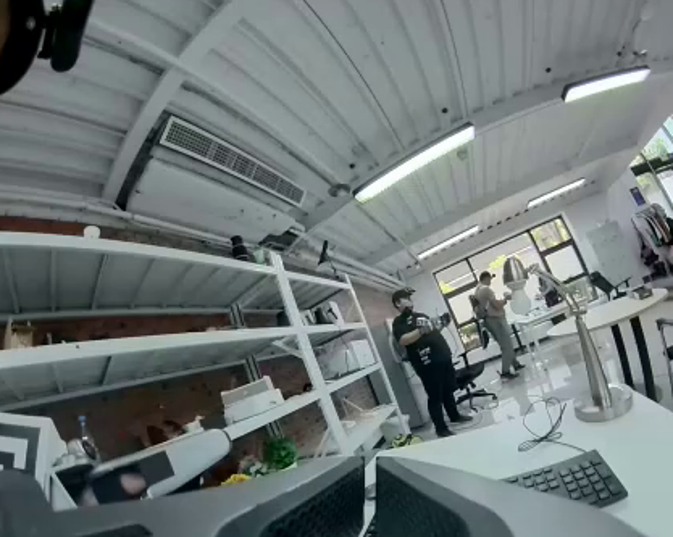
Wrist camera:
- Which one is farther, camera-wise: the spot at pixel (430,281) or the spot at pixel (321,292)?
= spot at pixel (430,281)
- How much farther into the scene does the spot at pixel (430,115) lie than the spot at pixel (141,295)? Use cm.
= 88
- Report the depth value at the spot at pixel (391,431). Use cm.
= 199
